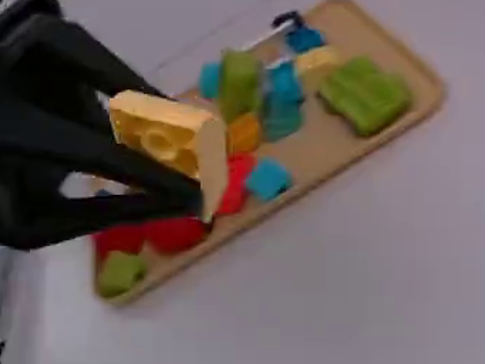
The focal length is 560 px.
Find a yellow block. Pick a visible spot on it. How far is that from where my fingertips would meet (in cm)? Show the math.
Where the fingertips would meet: at (263, 309), depth ≈ 9.5 cm
Yellow block: at (182, 137), depth ≈ 17.5 cm
Ahead = object depth - fingertip depth = 17.5 - 9.5 = 8.0 cm
Right of the fingertips ≈ -2.5 cm
Down from the fingertips ≈ -2.5 cm
Total distance = √(ahead² + right² + down²) = √(8.0² + (-2.5)² + (-2.5)²) = 8.7 cm
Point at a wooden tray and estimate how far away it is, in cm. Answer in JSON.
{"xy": [324, 147], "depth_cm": 52.4}
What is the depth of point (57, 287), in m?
0.580
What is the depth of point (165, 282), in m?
0.507
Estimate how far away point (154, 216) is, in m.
0.190
